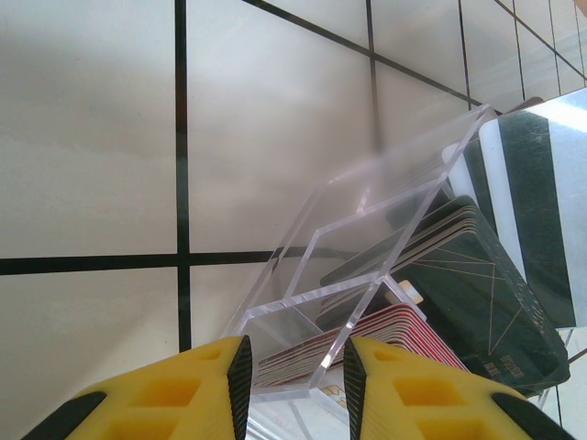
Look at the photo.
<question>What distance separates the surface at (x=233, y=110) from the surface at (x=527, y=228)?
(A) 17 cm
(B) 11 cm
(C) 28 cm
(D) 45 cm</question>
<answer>(B)</answer>
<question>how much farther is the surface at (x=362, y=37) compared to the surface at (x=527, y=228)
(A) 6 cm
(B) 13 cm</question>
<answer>(A)</answer>
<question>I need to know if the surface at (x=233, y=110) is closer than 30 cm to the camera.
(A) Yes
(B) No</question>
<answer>(A)</answer>
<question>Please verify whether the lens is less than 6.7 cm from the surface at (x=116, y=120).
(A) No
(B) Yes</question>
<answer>(A)</answer>
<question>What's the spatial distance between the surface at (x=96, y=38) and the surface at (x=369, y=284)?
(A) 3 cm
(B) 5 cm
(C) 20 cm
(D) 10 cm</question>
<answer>(D)</answer>
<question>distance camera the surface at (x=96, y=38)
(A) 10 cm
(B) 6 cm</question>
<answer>(A)</answer>
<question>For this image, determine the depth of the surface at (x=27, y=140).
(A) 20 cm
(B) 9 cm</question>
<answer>(B)</answer>
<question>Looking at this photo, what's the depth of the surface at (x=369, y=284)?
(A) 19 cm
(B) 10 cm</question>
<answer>(B)</answer>
